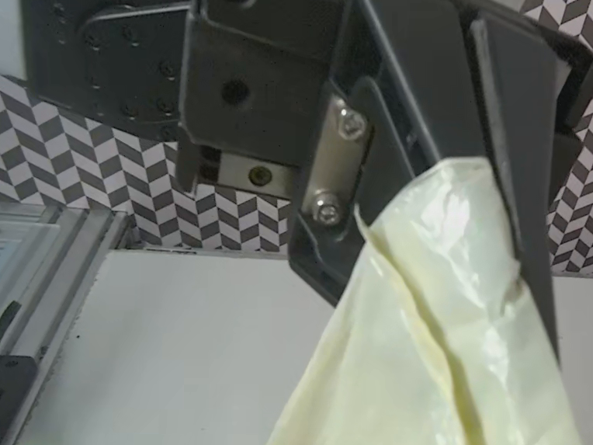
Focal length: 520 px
Is the gap between the camera and the spot at pixel column 208, row 122 smaller than 5 centimeters?
No.

I want to know how far the spot at pixel column 497, row 4 is from the camera.
11.7 centimeters.

What distance is the spot at pixel column 184, row 374 from the camera at?
56.9 centimeters.

Need to know if the spot at pixel column 123, row 328 is further from the camera than the spot at pixel column 103, row 46.
Yes.

Depth estimate for the spot at pixel column 126, row 315, please.
63.0 centimeters.

The spot at pixel column 583, row 259 — depth?
70.4 centimeters.

What is the true 3D distance from the spot at pixel column 583, row 259 to the spot at pixel column 184, row 374?
56.4 centimeters.

